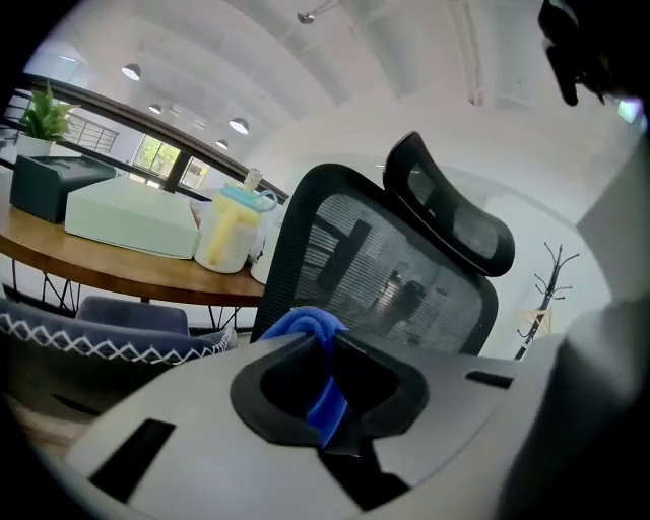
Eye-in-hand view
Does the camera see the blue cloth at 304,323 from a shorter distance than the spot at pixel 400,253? yes
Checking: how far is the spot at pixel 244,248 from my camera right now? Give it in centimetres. Its depth is about 29 cm.
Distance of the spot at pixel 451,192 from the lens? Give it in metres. About 0.24 m.
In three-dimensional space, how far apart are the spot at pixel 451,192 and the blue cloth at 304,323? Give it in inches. Somewhere around 14 in.
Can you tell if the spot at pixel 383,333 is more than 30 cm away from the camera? no
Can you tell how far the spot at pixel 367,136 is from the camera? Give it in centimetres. Roughly 187 cm.
